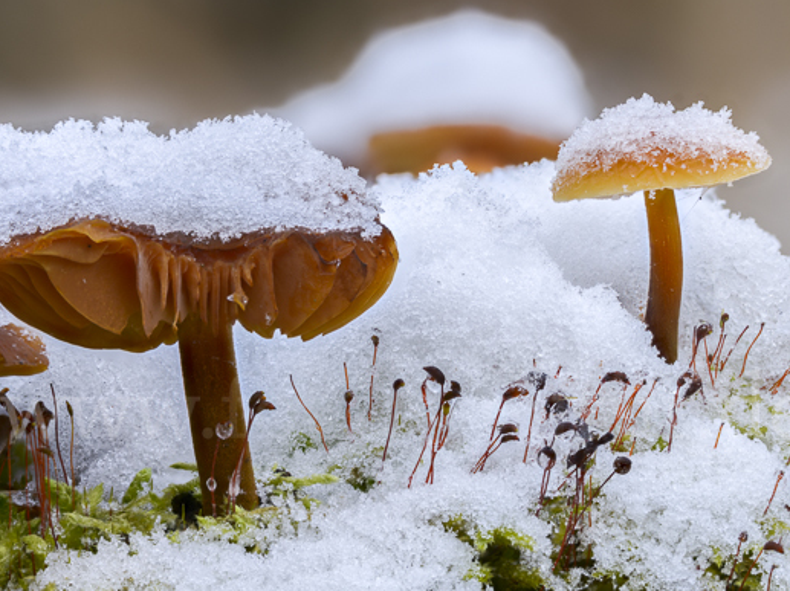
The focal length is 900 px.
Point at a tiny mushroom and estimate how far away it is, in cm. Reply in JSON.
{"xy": [657, 174], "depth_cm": 9.9}
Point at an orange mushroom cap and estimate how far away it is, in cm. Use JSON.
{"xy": [185, 281], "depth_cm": 7.3}
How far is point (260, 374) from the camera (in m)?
0.106
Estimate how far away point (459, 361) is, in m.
0.102
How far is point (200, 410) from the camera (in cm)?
8.3
